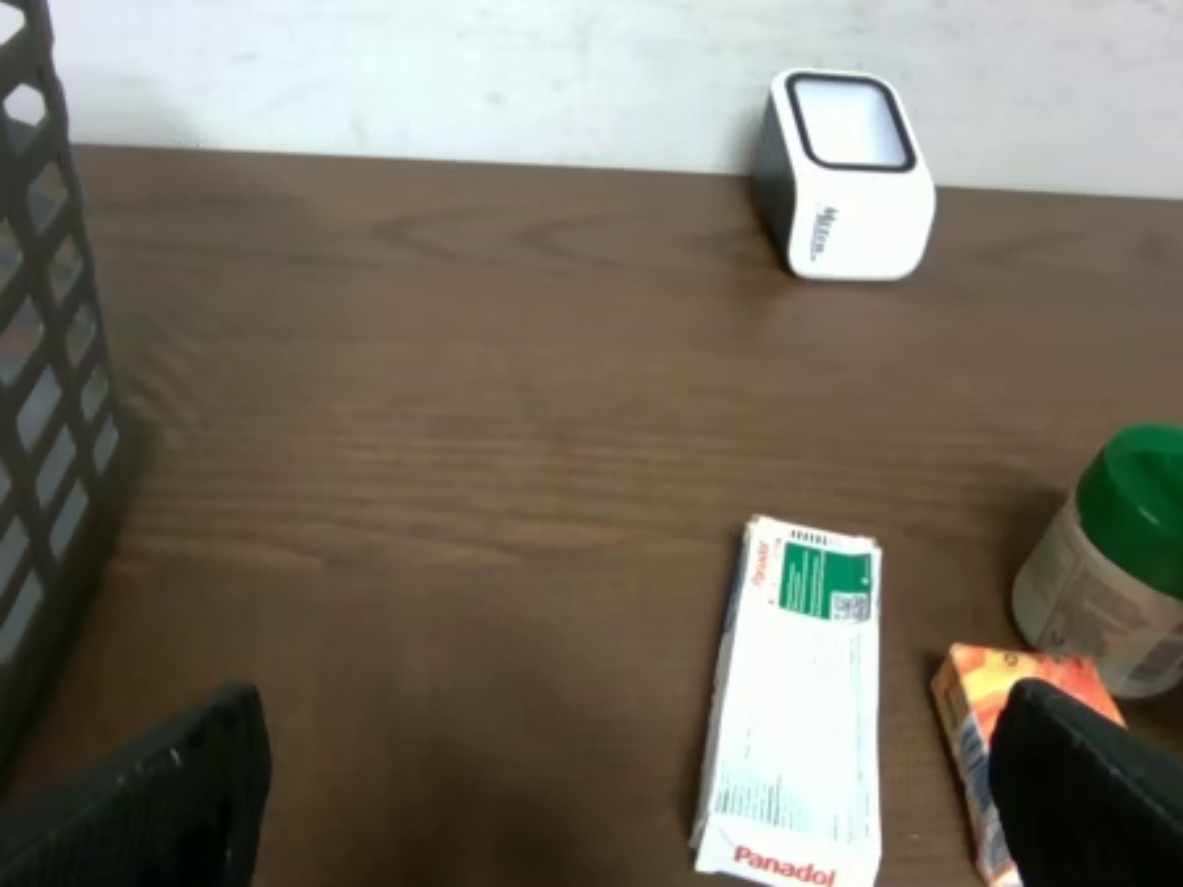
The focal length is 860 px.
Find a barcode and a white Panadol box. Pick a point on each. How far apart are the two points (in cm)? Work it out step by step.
Barcode: at (848, 604), depth ≈ 31.1 cm
White Panadol box: at (790, 785), depth ≈ 25.6 cm
Offset across the image ≈ 5.3 cm
Depth offset = 31.1 - 25.6 = 5.5 cm
Distance = √(offset across the image² + depth offset²) = √(5.3² + 5.5²) = 7.6 cm
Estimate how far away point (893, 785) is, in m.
0.284
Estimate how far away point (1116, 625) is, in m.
0.291
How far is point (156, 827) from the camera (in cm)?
7.5
